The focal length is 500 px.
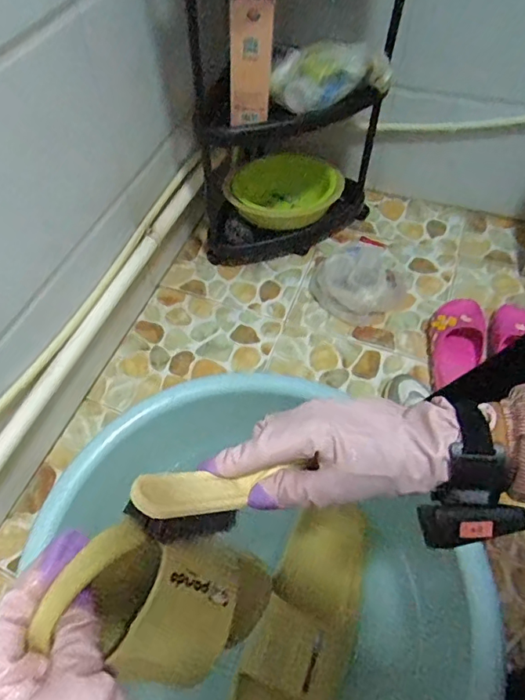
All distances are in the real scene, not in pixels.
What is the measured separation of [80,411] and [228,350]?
30.8 centimetres

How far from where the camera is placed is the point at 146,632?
0.329 meters

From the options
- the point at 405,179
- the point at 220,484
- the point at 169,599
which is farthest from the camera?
the point at 405,179

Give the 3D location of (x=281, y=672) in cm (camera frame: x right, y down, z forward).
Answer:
(1.7, 30.7, 50.9)

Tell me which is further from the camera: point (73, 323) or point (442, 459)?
point (73, 323)

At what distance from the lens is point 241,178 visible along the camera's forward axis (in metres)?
1.086

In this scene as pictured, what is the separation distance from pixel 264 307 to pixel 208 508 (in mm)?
734

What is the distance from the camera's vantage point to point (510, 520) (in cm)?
37.9

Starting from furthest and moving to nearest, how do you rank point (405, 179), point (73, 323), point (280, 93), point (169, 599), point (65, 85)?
point (405, 179) > point (73, 323) > point (280, 93) > point (65, 85) > point (169, 599)

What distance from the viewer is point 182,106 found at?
0.778 metres

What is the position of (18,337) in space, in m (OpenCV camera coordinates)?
(-0.419, -0.022, 0.827)

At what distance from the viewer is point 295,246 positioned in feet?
3.577

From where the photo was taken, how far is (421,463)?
1.218ft

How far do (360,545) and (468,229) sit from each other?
2.565 ft

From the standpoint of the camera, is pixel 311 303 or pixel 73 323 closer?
pixel 73 323

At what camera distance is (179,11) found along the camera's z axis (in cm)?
63.5

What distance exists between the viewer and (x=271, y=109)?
2.686 feet

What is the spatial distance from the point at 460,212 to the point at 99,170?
2.546ft

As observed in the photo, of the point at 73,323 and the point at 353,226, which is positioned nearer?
the point at 73,323

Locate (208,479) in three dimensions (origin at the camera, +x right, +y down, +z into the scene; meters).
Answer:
(-0.040, 0.093, 0.372)

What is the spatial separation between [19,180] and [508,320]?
87.5cm

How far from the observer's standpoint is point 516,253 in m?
1.068

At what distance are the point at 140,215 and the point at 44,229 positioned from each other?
0.179 meters
